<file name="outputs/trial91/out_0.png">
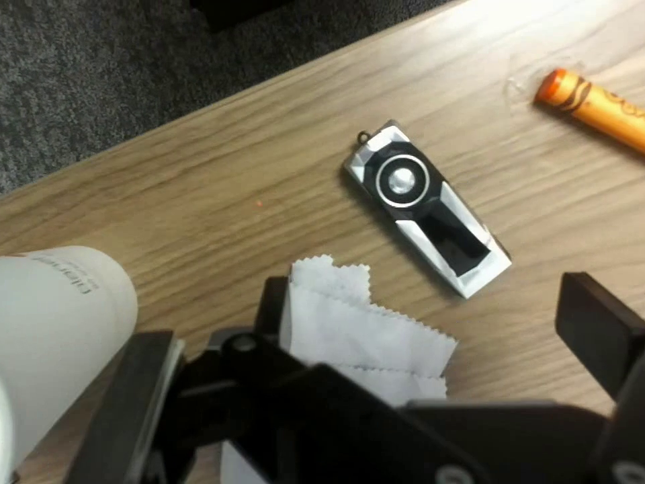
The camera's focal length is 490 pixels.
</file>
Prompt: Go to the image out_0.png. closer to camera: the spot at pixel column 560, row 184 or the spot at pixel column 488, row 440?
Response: The spot at pixel column 488, row 440

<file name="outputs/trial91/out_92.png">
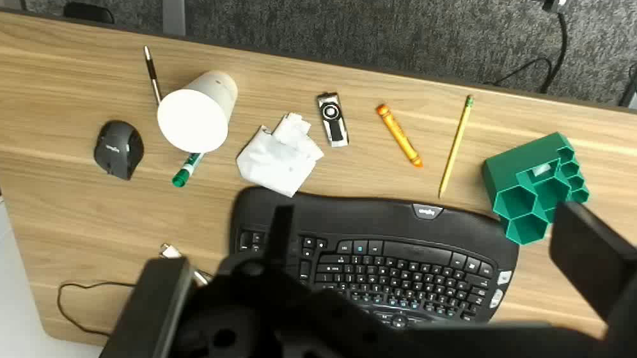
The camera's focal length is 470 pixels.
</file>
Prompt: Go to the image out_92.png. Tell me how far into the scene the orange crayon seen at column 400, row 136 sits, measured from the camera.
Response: Roughly 672 mm

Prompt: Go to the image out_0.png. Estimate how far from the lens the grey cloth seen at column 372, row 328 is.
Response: Roughly 235 mm

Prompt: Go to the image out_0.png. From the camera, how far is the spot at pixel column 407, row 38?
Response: Roughly 218 mm

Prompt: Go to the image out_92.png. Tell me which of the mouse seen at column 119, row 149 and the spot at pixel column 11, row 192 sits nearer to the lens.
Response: The mouse seen at column 119, row 149

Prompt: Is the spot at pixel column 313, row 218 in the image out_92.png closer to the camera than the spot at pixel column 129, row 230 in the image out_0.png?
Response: No

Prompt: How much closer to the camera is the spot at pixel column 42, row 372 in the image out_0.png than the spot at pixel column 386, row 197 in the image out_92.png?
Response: 581 mm

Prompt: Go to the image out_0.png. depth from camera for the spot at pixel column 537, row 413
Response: Roughly 89 mm

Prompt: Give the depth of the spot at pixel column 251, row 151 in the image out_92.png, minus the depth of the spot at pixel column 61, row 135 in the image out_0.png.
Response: -275 mm

